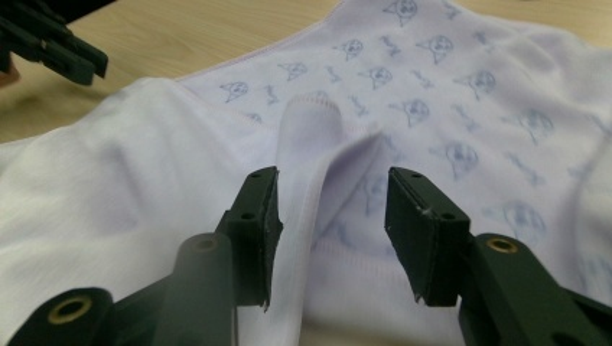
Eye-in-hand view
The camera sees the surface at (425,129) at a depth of 22.8 centimetres.
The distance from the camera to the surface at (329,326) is 15.7 centimetres.
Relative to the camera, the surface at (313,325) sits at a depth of 16.0 centimetres.
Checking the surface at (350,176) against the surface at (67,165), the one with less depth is the surface at (350,176).
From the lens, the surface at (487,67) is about 25.4 centimetres away.
